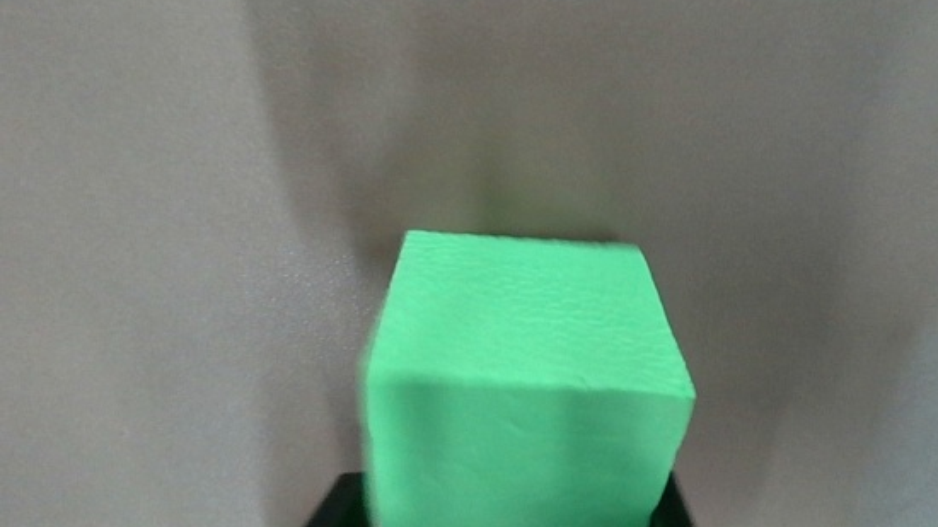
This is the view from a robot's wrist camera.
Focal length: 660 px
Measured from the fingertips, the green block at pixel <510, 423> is 55 millimetres away.
